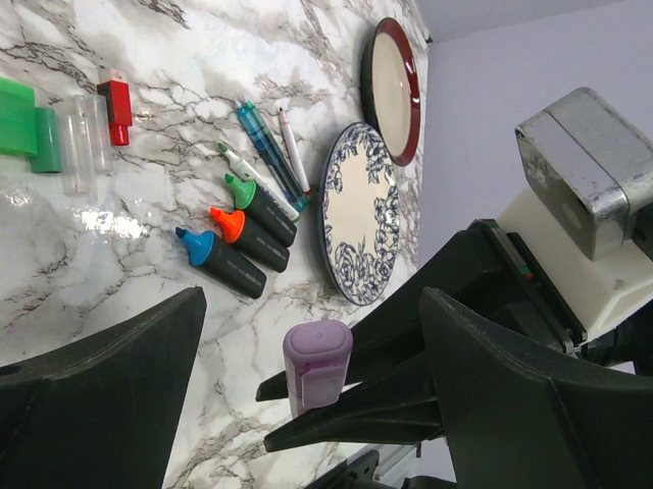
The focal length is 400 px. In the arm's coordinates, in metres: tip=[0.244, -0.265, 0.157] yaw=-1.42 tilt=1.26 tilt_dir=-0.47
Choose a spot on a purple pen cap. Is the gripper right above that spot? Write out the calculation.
Purple pen cap: pixel (316, 346)
Spot straight below the gripper: (90, 286)
Error right in the picture ≈ -0.014 m (measured in the arm's xy plane; from this camera angle, the point appears right of the landing spot)
Error up in the picture ≈ -0.013 m
Picture right, in the arm's axes = (cos(yaw), sin(yaw)) = (cos(-1.42), sin(-1.42)) = (0.150, -0.989)
Picture up, in the arm's axes = (-sin(yaw), cos(yaw)) = (0.989, 0.150)
Move = error right × picture right + error up × picture up = -0.014 × (0.150, -0.989) + (-0.013) × (0.989, 0.150) = (-0.015, 0.012) m
Goal = tip + move = (0.244, -0.265) + (-0.015, 0.012) = (0.229, -0.253) m
Distance to move = √((-0.015)² + 0.012²) = 0.019 m
Lined up (within 0.02 m)? 0.019 < 0.02, so yes
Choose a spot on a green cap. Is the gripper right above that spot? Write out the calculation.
Green cap: pixel (46, 162)
Spot straight below the gripper: (90, 286)
Error right in the picture ≈ -0.027 m
Error up in the picture ≈ 0.062 m
Picture right, in the arm's axes = (cos(yaw), sin(yaw)) = (cos(-1.42), sin(-1.42)) = (0.150, -0.989)
Picture up, in the arm's axes = (-sin(yaw), cos(yaw)) = (0.989, 0.150)
Move = error right × picture right + error up × picture up = -0.027 × (0.150, -0.989) + 0.062 × (0.989, 0.150) = (0.057, 0.036) m
Goal = tip + move = (0.244, -0.265) + (0.057, 0.036) = (0.301, -0.229) m
Distance to move = √(0.057² + 0.036²) = 0.067 m
Lined up (within 0.02 m)? 0.067 ≥ 0.02, so no
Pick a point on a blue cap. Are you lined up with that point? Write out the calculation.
Blue cap: pixel (198, 243)
Spot straight below the gripper: (90, 286)
Error right in the picture ≈ 0.064 m
Error up in the picture ≈ 0.025 m
Picture right, in the arm's axes = (cos(yaw), sin(yaw)) = (cos(-1.42), sin(-1.42)) = (0.150, -0.989)
Picture up, in the arm's axes = (-sin(yaw), cos(yaw)) = (0.989, 0.150)
Move = error right × picture right + error up × picture up = 0.064 × (0.150, -0.989) + 0.025 × (0.989, 0.150) = (0.034, -0.060) m
Goal = tip + move = (0.244, -0.265) + (0.034, -0.060) = (0.278, -0.325) m
Distance to move = √(0.034² + (-0.060)²) = 0.069 m
Lined up (within 0.02 m)? 0.069 ≥ 0.02, so no
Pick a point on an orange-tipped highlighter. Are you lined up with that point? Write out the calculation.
Orange-tipped highlighter: pixel (241, 231)
Spot straight below the gripper: (90, 286)
Error right in the picture ≈ 0.103 m
Error up in the picture ≈ 0.034 m
Picture right, in the arm's axes = (cos(yaw), sin(yaw)) = (cos(-1.42), sin(-1.42)) = (0.150, -0.989)
Picture up, in the arm's axes = (-sin(yaw), cos(yaw)) = (0.989, 0.150)
Move = error right × picture right + error up × picture up = 0.103 × (0.150, -0.989) + 0.034 × (0.989, 0.150) = (0.049, -0.097) m
Goal = tip + move = (0.244, -0.265) + (0.049, -0.097) = (0.293, -0.362) m
Distance to move = √(0.049² + (-0.097)²) = 0.109 m
Lined up (within 0.02 m)? 0.109 ≥ 0.02, so no
